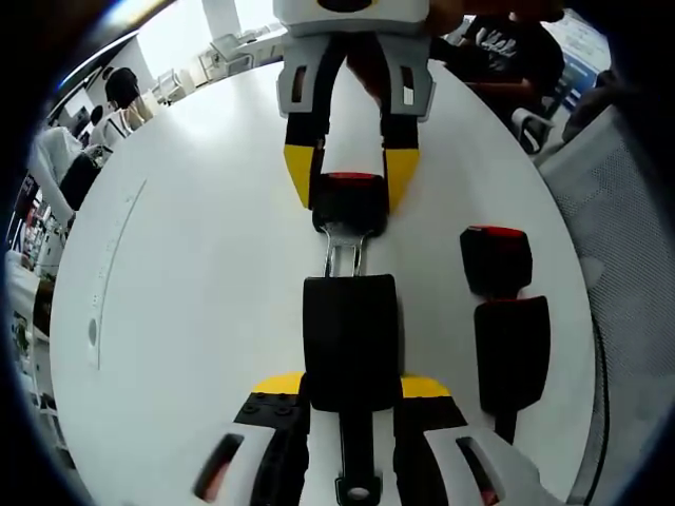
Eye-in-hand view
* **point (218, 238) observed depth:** 16.0 centimetres.
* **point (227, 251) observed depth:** 15.5 centimetres.
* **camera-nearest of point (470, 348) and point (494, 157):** Point (470, 348).
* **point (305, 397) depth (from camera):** 8.4 centimetres.
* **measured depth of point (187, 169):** 20.3 centimetres.
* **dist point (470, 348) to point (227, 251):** 18.8 centimetres.
